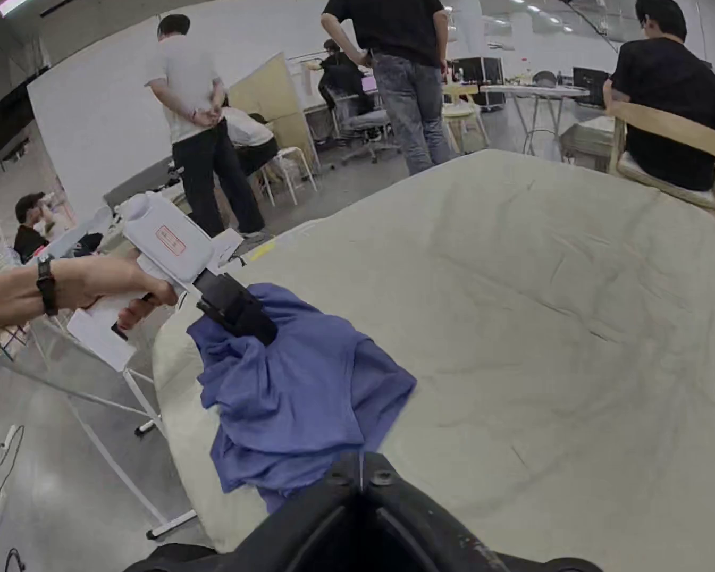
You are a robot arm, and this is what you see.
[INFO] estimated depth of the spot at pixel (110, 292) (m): 0.251
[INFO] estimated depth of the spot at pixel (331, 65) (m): 2.687
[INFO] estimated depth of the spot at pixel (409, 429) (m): 0.254
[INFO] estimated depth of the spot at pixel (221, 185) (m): 1.841
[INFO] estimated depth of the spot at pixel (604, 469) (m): 0.164
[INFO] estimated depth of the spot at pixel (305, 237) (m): 0.628
